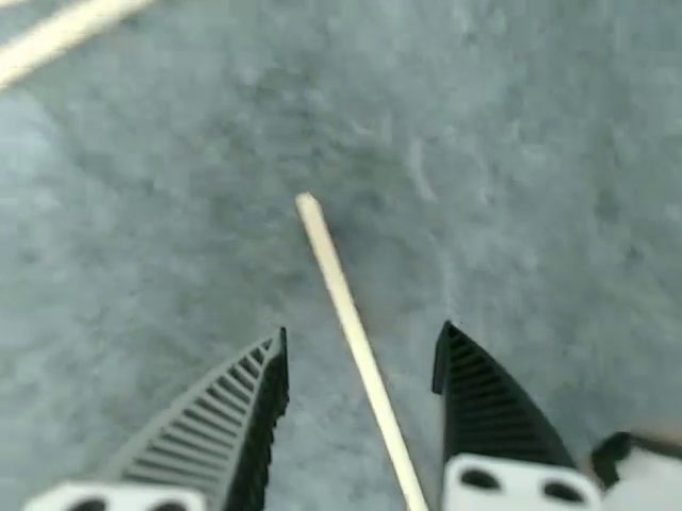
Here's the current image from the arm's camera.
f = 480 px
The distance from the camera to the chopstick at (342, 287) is 15.3 centimeters.
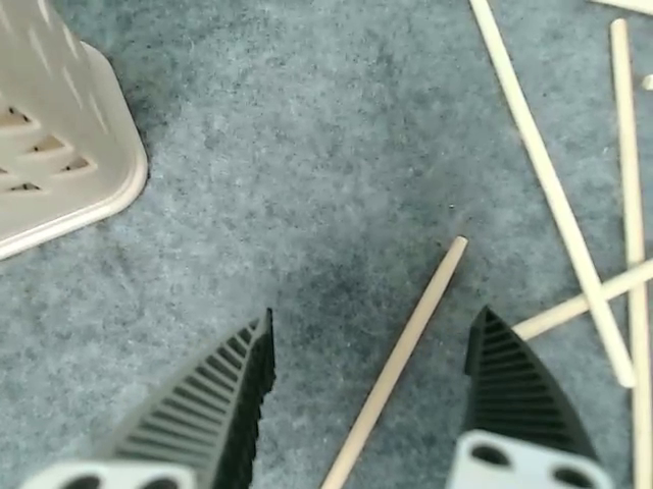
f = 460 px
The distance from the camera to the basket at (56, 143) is 11.9 centimeters.
